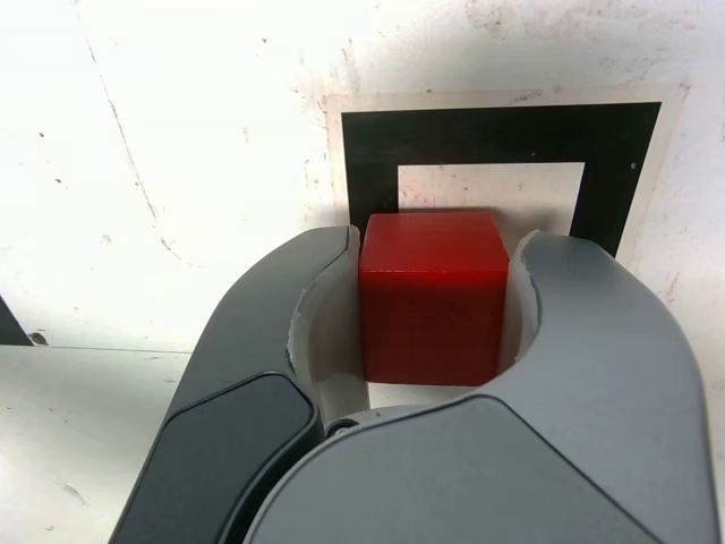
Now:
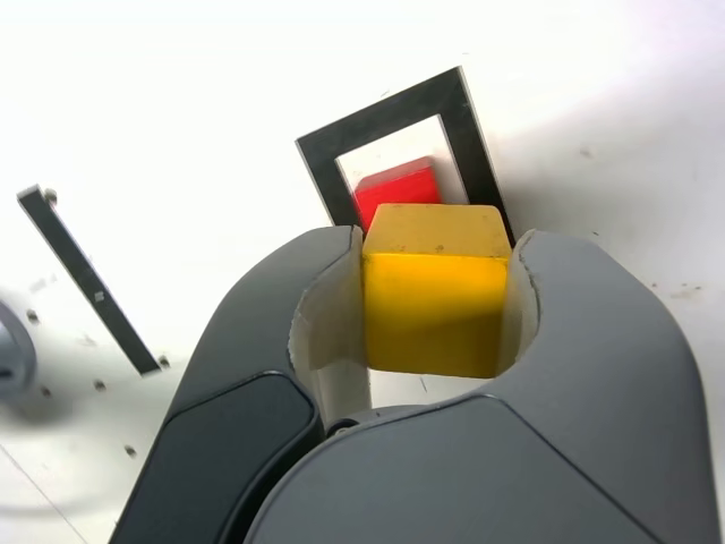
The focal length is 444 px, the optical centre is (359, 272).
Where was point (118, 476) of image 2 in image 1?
out of view
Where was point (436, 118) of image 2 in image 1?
[579, 167]
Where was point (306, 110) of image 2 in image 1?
[381, 72]
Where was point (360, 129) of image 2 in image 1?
[456, 138]
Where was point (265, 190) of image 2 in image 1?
[263, 172]
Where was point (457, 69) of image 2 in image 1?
[653, 107]
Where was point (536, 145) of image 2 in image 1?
[688, 255]
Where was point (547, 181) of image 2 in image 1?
[671, 302]
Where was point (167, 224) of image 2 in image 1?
[77, 164]
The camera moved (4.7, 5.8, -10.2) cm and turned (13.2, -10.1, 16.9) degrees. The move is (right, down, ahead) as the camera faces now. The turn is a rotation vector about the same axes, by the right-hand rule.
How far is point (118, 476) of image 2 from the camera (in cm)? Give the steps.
Same point in image 1: out of view, so can't triangulate
Depth ≈ 38.3 cm
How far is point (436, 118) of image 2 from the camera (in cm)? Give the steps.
Same point in image 1: (579, 167)
Lens distortion: small
Corrected for the turn = (579, 167) rotated by (-13.2, 10.1, -16.9) degrees = (644, 191)
Shift in x = 644 − 436 = 208 px
Pixels from centre = 644 − 359 = 285 px
Depth = (focal length × move right − pixels from centre × move ahead) / shift = (444 × 4.7 − 285 × (-10.2)) / 208 = (2086.8 − (-2907)) / 208 = 4993.8 / 208 = 24.0 cm
